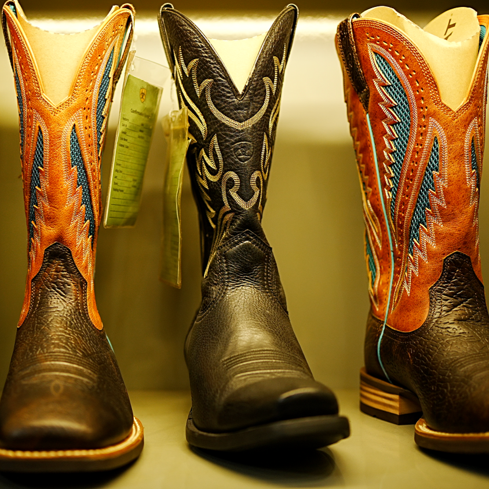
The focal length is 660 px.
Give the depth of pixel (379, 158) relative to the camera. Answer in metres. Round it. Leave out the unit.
0.54
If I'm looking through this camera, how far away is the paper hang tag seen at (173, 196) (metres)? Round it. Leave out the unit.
0.56
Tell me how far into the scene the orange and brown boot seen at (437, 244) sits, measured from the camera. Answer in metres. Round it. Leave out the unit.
0.51
